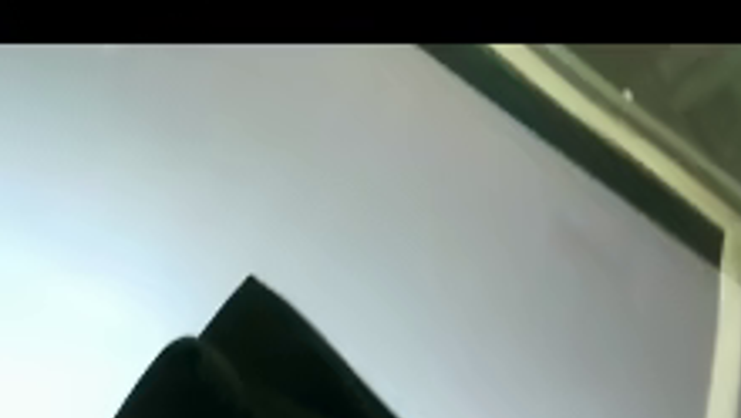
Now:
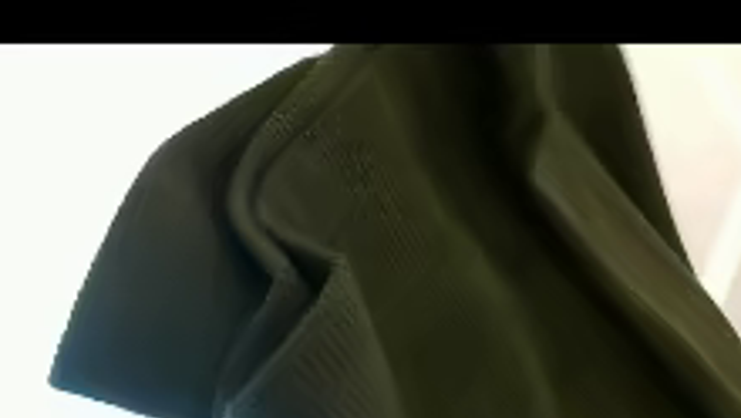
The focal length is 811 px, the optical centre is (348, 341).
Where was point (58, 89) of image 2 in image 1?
out of view
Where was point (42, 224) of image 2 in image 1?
out of view
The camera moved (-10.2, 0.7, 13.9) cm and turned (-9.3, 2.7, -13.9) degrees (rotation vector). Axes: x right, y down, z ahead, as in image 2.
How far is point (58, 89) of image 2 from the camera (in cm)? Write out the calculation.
Match in image 1: out of view, so can't triangulate
Depth ≈ 20.4 cm
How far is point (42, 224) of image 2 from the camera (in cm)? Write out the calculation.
Match in image 1: out of view, so can't triangulate
Depth ≈ 19.9 cm
